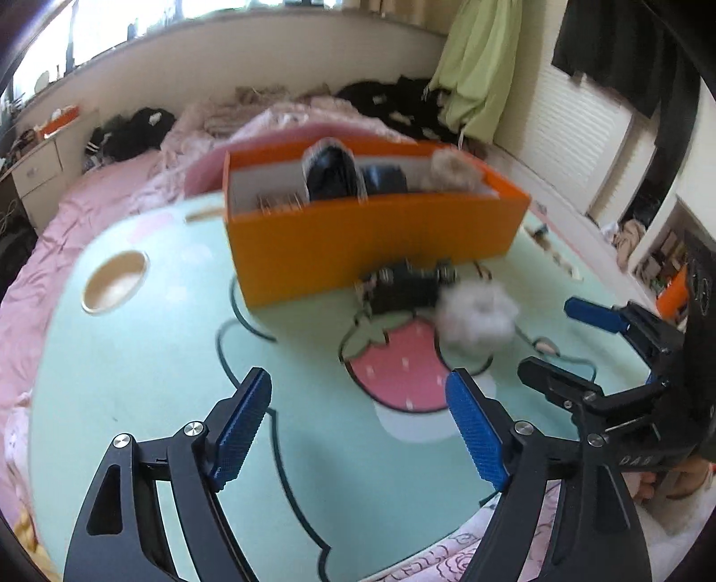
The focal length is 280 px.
Give me the depth of the point at (309, 305).
Answer:
Looks like 0.180 m.
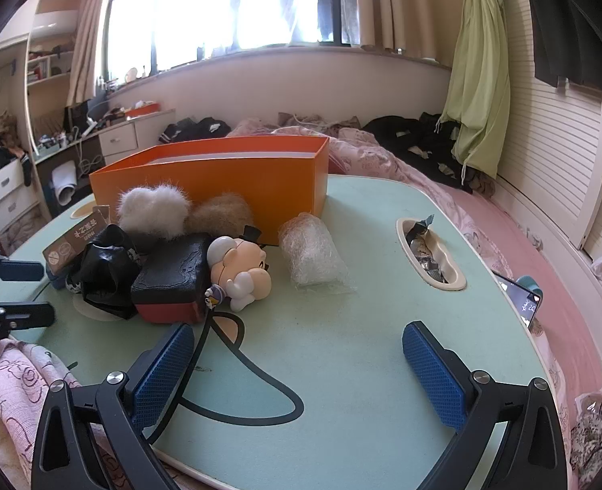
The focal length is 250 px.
Give me the depth of the point at (303, 214).
Answer:
Looks like 0.161 m.
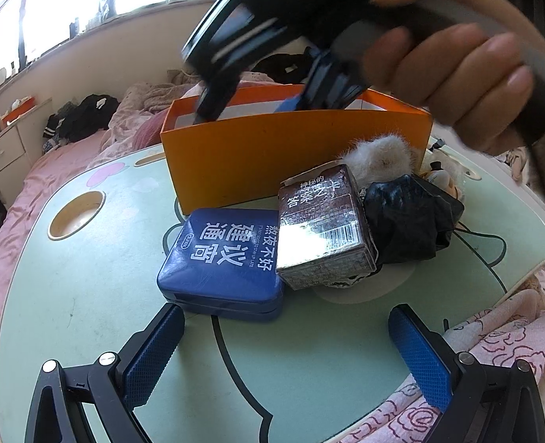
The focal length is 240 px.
Give me the depth of the point at (169, 401).
Answer:
Looks like 0.080 m.
